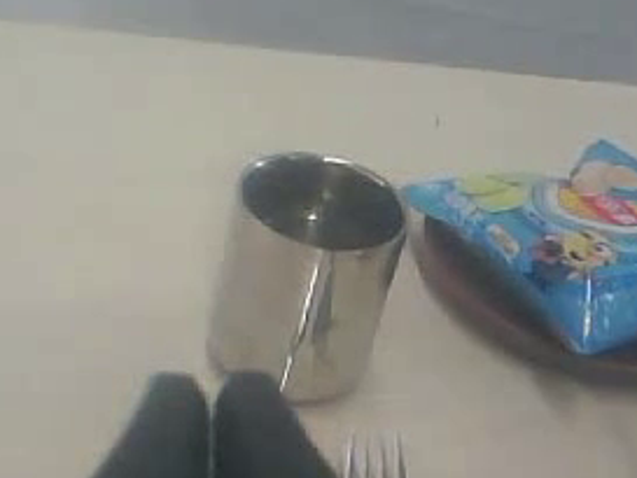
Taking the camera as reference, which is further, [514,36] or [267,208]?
[514,36]

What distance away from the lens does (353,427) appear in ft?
1.532

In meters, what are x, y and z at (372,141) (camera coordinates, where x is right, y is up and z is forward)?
(0.031, 0.057, 0.669)

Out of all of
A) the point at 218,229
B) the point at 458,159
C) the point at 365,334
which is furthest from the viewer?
the point at 458,159

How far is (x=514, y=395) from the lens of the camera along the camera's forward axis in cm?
50.6

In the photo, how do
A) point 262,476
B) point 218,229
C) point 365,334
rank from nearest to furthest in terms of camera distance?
point 262,476, point 365,334, point 218,229

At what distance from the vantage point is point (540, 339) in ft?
1.673

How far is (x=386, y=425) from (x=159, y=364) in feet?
0.312

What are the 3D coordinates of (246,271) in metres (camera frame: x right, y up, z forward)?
(-0.028, -0.013, 0.441)

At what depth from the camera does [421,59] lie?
119.3 cm

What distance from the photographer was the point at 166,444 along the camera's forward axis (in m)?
0.097

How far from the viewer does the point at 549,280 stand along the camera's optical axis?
0.506 metres

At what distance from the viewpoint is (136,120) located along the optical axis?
0.637 m

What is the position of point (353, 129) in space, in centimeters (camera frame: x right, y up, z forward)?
(2.1, 6.5, 67.8)

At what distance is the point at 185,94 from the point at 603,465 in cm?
32.4

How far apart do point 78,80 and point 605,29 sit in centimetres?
70.0

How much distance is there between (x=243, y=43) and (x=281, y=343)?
730 mm

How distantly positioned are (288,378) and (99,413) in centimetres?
7.5

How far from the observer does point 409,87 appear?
74.1 centimetres

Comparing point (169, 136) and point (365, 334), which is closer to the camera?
point (365, 334)

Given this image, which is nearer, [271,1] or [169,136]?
[169,136]

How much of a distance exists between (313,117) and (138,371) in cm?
25.7

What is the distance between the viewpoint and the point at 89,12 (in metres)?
1.085
